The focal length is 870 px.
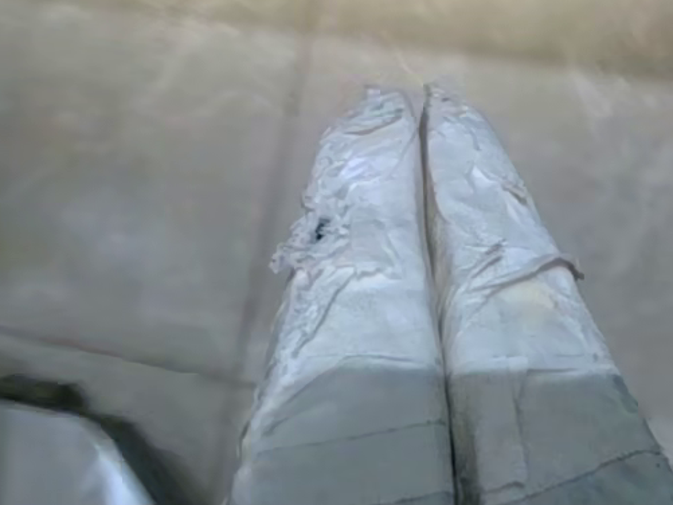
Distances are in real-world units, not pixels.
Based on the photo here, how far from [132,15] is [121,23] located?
13 mm

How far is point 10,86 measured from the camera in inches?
32.28

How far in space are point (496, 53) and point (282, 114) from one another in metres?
0.204

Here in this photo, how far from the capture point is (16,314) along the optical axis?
0.780 m

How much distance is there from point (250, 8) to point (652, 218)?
414 millimetres

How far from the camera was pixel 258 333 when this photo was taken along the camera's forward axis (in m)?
0.773

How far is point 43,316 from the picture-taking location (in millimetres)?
777

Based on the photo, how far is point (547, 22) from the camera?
0.781m

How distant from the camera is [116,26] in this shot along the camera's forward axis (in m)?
0.820

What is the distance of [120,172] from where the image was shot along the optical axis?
0.794 meters

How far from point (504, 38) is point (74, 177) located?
16.43 inches

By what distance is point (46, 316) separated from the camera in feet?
2.548

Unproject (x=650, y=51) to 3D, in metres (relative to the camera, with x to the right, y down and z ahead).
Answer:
(0.284, -0.182, 0.766)

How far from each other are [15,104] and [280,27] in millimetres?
263

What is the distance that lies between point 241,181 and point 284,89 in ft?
0.314

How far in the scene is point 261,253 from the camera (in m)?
0.773

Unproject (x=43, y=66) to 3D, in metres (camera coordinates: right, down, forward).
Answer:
(-0.282, -0.180, 0.820)

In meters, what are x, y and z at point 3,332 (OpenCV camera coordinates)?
(-0.297, 0.070, 0.778)
